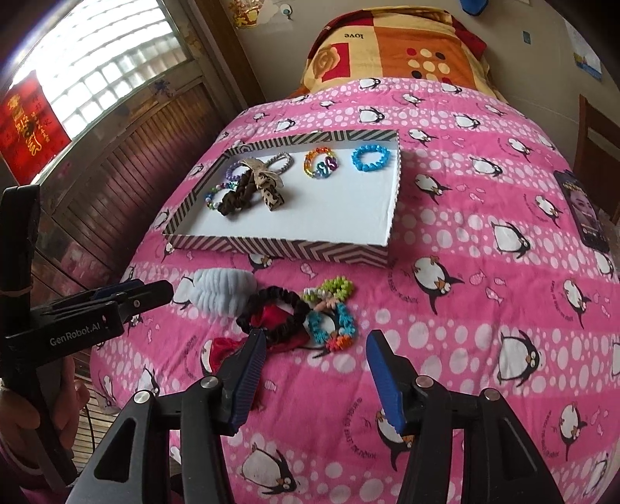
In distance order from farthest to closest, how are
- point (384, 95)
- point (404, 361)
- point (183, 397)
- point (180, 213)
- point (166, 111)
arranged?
point (166, 111) → point (384, 95) → point (180, 213) → point (404, 361) → point (183, 397)

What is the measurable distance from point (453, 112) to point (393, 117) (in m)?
0.128

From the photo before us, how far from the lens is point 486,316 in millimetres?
172

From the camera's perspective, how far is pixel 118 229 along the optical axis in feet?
1.447

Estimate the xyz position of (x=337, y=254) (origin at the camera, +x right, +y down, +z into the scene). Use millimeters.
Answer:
(24, -19, 227)

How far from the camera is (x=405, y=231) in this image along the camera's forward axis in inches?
9.59

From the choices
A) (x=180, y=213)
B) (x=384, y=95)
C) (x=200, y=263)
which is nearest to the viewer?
(x=200, y=263)

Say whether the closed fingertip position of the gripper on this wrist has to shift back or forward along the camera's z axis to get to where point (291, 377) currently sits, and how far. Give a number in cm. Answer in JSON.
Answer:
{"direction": "forward", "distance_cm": 6.7}

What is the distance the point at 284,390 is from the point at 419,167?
1.068 feet

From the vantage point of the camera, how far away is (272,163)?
38.6 cm

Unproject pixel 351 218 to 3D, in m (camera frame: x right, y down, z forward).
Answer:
(0.046, -0.067, 0.272)

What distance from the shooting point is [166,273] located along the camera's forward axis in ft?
1.042

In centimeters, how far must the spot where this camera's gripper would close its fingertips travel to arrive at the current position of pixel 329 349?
7.7

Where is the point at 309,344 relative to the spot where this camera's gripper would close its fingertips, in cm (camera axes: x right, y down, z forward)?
(-0.4, 2.5, 8.0)

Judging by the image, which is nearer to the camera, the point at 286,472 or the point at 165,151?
the point at 286,472

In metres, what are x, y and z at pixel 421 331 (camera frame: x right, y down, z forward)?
(0.094, 0.048, 0.187)

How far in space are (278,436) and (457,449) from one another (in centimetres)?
15.0

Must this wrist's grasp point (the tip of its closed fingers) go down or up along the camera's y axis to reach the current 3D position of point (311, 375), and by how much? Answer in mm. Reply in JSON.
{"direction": "down", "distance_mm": 49}

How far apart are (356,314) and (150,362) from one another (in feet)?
0.864

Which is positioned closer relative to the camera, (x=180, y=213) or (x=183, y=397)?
(x=183, y=397)

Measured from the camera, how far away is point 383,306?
0.686ft

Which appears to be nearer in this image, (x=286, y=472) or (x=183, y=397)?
(x=183, y=397)

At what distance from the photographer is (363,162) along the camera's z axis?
321 millimetres

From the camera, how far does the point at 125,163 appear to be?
1.356ft

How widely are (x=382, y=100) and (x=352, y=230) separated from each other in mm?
360

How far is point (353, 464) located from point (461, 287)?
182 millimetres

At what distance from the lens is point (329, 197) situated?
299 millimetres
